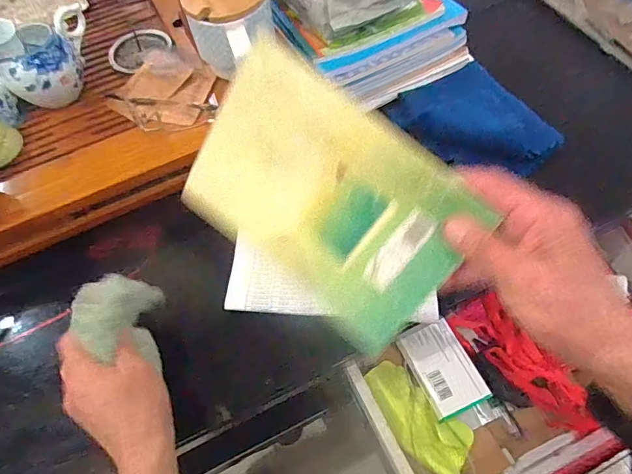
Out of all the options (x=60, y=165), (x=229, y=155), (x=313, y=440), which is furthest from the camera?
(x=313, y=440)

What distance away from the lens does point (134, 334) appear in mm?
397

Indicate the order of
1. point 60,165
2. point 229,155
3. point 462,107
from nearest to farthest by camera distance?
1. point 229,155
2. point 60,165
3. point 462,107

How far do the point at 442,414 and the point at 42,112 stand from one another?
57.6 cm

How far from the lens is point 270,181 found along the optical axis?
0.331m

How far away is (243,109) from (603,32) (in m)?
1.220

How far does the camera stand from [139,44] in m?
0.554

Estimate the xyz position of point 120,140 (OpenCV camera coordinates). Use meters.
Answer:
(-0.211, -0.104, 0.485)

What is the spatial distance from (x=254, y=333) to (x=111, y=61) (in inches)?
15.99

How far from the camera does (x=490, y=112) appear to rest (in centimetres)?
53.2

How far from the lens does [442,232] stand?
11.65 inches

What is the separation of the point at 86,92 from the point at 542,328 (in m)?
0.532

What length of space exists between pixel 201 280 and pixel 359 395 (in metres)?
0.268

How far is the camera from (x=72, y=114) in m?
0.519

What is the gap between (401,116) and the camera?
53.0 cm

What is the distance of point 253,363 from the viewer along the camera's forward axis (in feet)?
2.129

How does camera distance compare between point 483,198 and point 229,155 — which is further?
point 229,155

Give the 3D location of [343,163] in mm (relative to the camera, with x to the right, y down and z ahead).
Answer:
(19, -51, 307)

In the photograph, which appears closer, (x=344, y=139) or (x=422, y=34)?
(x=344, y=139)

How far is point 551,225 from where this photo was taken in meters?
0.256

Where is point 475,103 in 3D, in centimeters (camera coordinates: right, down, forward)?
(19.3, -16.1, 54.3)

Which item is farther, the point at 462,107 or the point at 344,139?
the point at 462,107

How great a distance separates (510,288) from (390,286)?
0.089 m
